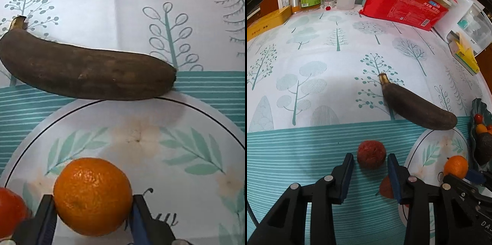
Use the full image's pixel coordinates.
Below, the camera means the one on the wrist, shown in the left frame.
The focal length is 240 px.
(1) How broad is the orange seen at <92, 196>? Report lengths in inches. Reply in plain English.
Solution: The orange seen at <92, 196> is roughly 1.5 inches across.
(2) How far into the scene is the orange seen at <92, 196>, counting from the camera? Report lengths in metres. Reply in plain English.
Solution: The distance between the lens and the orange seen at <92, 196> is 0.103 metres.
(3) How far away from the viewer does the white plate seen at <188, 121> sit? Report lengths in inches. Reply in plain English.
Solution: The z-distance from the camera to the white plate seen at <188, 121> is 5.6 inches.
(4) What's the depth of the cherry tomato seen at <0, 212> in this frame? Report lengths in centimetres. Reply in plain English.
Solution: In this image, the depth of the cherry tomato seen at <0, 212> is roughly 13.3 centimetres.
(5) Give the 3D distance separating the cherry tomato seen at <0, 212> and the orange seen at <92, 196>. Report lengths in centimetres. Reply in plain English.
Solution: Measured in 3D, the distance from the cherry tomato seen at <0, 212> to the orange seen at <92, 196> is 6.7 centimetres.
